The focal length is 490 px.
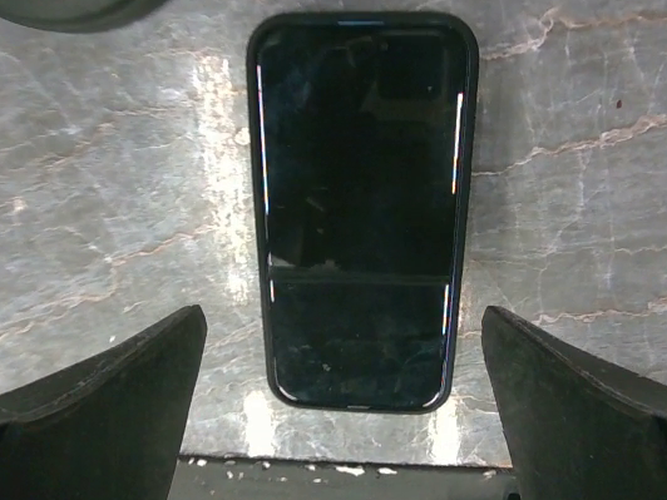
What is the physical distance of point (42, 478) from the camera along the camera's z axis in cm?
7.1

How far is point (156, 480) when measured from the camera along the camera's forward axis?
4.43 inches

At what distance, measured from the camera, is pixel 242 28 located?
0.166m

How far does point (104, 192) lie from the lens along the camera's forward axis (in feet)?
0.633

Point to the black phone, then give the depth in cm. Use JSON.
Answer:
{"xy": [361, 211], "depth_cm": 17.6}

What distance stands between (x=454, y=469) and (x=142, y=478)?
162mm

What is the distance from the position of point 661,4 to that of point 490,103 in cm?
5.9

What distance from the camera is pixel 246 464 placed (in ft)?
0.771

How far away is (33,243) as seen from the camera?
0.671ft

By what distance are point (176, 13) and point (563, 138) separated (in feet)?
0.459

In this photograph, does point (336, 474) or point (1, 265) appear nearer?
point (1, 265)

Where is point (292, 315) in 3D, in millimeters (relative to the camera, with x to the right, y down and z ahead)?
(-16, 25, 192)

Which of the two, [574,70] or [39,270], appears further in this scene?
[39,270]

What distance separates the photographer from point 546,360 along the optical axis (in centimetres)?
10.0

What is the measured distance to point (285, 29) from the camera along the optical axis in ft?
0.515

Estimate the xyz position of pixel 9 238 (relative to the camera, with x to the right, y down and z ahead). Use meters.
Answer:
(-0.134, -0.005, 0.205)

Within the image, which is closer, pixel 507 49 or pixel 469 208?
pixel 507 49
